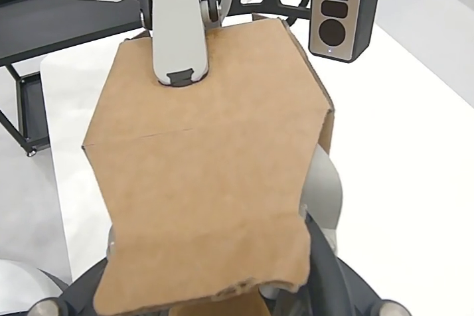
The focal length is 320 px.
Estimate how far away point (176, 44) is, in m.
0.132
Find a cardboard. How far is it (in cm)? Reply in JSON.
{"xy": [199, 170], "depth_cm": 9.5}
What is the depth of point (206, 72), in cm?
12.9
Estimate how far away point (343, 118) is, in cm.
46.6
